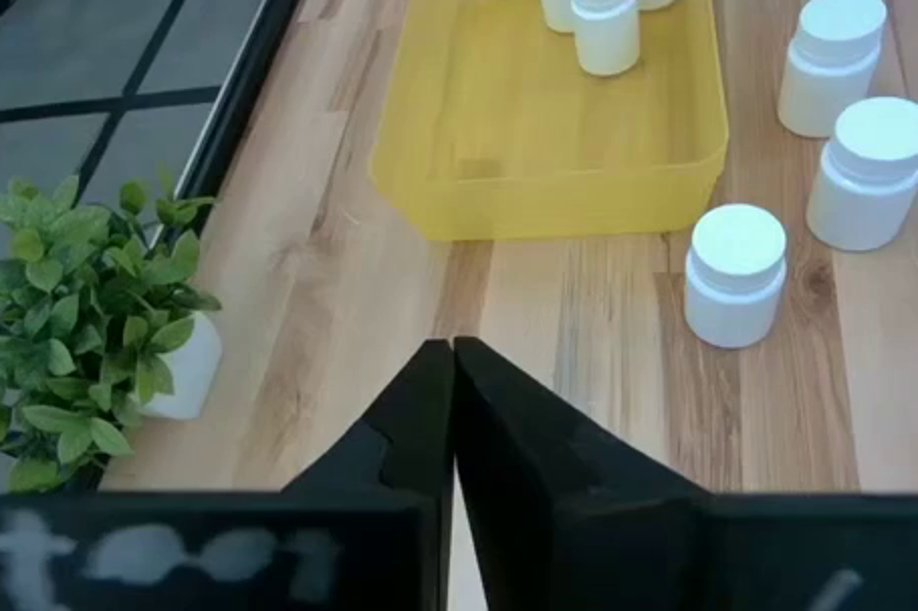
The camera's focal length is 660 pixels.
| the yellow basket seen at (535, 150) L-R distance from jaws | 77 millimeters to the right |
| TCP lateral offset to the small plant | 163 millimeters to the left |
| end effector to the small plant axial | 199 millimeters |
| distance camera to the yellow basket | 423 millimeters |
